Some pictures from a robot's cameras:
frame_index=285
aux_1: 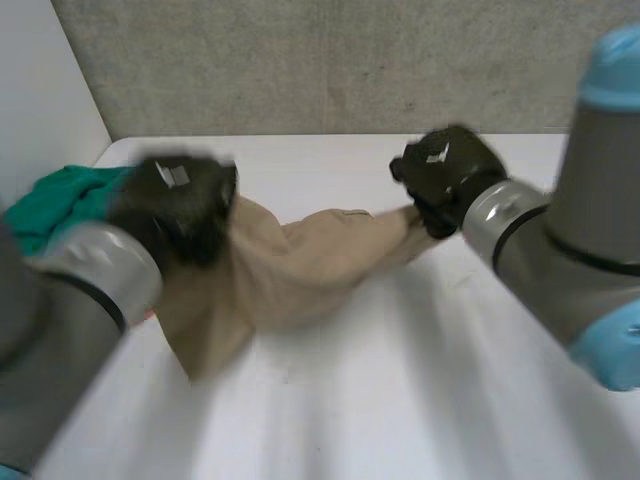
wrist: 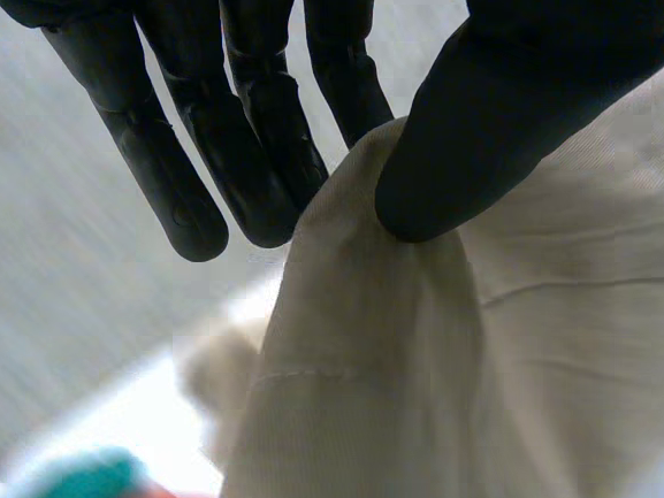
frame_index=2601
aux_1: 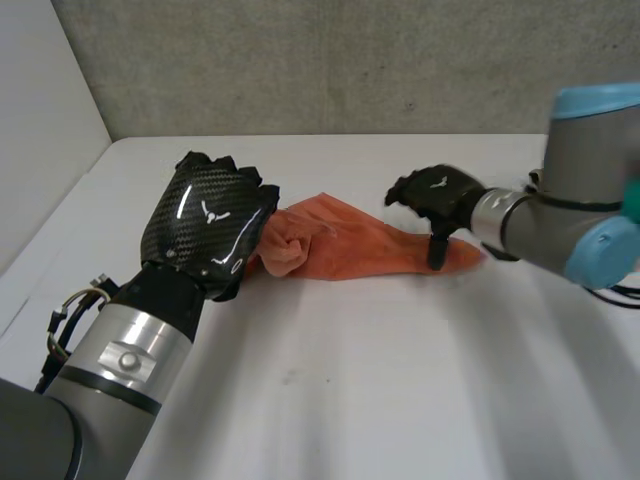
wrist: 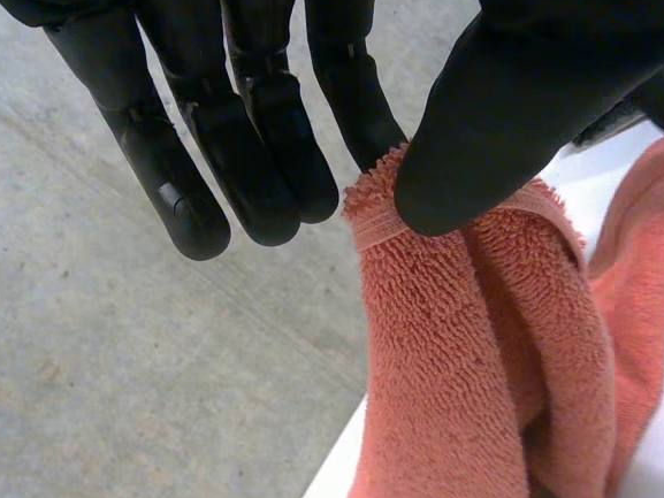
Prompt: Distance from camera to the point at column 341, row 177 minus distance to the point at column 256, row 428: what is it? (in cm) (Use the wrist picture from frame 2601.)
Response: 14.7cm

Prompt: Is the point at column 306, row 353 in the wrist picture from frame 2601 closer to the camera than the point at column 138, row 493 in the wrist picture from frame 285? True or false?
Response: False

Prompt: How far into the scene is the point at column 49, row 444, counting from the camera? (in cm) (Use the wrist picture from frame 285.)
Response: 62.5cm

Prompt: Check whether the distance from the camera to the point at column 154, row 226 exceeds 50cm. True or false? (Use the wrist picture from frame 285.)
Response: True

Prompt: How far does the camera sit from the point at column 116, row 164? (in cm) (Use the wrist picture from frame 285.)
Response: 66.0cm

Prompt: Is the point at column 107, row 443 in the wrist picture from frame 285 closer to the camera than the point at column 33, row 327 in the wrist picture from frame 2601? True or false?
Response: True

